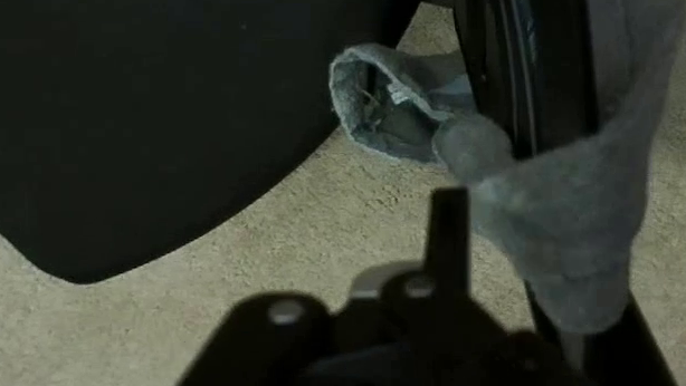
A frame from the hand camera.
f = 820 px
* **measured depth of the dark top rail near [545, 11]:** 14.9 cm.
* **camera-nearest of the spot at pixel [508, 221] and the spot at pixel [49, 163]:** The spot at pixel [508, 221].
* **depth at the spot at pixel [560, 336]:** 16.7 cm.
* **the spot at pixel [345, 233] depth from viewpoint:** 123.1 cm.
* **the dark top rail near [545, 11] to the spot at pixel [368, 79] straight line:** 32.0 cm.
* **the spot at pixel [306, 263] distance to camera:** 127.1 cm.
